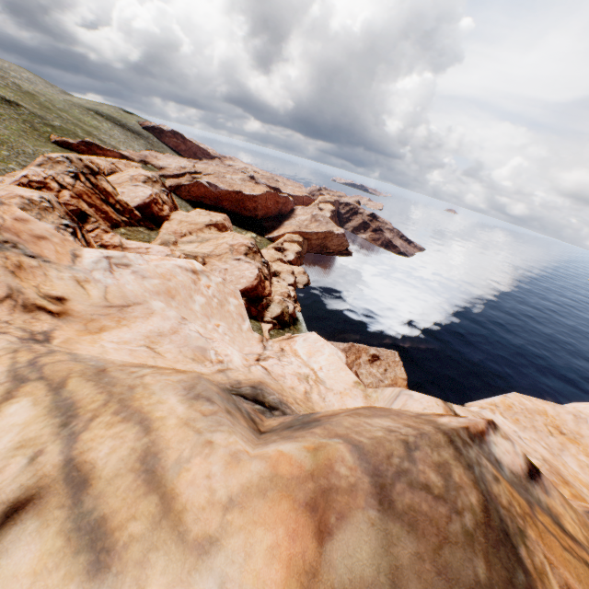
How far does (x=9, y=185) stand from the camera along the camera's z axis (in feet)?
101

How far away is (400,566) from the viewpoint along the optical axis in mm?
3039

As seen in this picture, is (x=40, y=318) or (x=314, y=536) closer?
(x=314, y=536)

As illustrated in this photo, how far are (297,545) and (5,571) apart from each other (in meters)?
2.68

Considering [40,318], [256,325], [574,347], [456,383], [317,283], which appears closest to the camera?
[40,318]

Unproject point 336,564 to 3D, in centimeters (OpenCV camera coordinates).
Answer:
(42, 273, 298)

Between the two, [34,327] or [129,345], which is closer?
[34,327]

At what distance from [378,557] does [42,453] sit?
4203 millimetres

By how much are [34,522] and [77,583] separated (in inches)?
33.9

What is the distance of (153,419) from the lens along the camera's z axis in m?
4.38

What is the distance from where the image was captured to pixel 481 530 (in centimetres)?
353

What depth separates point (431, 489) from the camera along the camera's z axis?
12.6ft

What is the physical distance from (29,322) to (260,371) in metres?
6.89

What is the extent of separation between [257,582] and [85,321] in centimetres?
860

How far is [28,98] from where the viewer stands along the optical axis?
67688 millimetres

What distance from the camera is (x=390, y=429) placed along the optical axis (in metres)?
4.86

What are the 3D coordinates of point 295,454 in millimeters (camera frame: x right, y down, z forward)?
(19, 2179, 4020)

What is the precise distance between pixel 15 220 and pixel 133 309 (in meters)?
4.87

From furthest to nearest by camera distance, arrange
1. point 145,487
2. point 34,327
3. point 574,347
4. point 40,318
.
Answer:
point 574,347, point 40,318, point 34,327, point 145,487

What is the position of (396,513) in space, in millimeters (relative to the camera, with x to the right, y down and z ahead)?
(1209, 2610, 3502)

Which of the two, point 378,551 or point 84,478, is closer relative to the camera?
point 378,551

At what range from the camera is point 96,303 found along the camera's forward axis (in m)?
9.70

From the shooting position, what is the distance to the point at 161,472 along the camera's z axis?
11.8 feet
